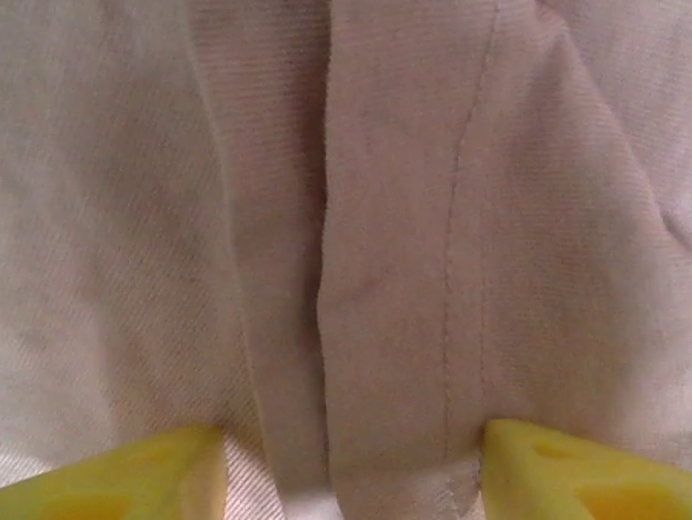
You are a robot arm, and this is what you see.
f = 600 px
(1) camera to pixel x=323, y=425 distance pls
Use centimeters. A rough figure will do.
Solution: About 9 cm.
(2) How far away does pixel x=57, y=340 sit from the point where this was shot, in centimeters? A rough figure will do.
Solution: Depth: 9 cm.
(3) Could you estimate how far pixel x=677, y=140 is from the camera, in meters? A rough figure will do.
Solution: Estimated at 0.08 m.
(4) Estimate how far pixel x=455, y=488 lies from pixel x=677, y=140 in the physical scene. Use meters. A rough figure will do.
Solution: The distance is about 0.06 m.
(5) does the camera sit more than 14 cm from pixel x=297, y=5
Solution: no
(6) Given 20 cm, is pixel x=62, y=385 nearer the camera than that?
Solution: yes
